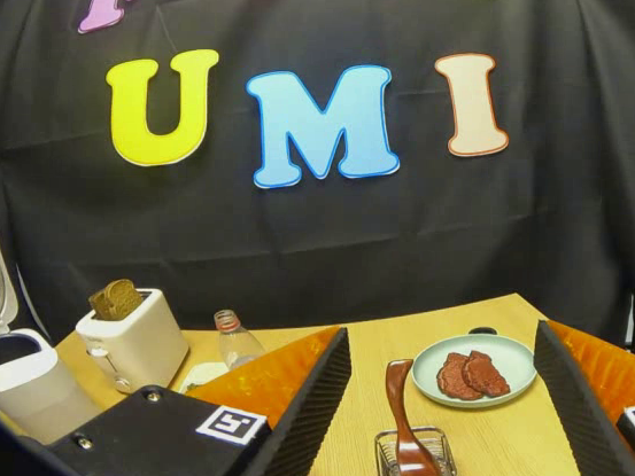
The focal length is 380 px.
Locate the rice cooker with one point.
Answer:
(10,352)

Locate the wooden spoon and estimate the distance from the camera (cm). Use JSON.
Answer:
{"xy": [407, 427], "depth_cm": 32.5}

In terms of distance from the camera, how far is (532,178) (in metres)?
0.824

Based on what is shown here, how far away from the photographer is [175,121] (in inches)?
33.79

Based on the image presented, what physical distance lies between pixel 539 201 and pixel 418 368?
613 mm

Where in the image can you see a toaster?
(134,338)

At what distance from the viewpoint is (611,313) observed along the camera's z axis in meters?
0.688

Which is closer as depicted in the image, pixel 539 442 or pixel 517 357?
pixel 539 442

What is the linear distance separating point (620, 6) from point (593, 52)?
191mm

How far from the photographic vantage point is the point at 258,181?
0.875 metres

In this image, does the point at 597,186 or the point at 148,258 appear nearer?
the point at 597,186

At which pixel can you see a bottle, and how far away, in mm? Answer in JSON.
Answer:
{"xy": [234, 338], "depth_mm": 468}

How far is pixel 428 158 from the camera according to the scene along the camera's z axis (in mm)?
840

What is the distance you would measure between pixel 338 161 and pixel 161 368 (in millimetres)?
657

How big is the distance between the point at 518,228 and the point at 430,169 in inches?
11.67

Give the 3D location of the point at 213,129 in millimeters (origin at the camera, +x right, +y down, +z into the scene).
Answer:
(-273, -284, 861)

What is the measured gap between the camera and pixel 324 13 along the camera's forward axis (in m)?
0.796

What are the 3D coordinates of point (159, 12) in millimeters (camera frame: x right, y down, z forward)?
(-522, -657, 802)

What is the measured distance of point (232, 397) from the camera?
0.105 metres

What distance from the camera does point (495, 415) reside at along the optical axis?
41.6cm

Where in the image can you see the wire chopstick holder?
[416, 473]

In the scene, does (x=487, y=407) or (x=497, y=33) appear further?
(x=497, y=33)
